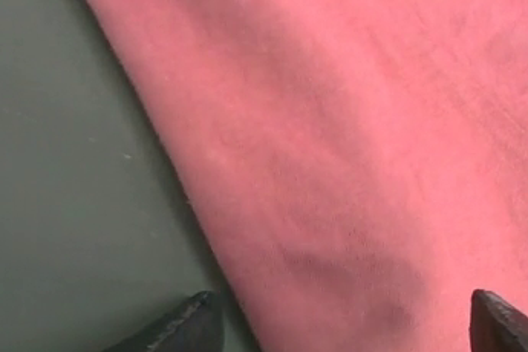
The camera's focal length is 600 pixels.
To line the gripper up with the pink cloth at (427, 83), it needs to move 26 mm to the right.
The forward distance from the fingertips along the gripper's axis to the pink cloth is 71 mm.
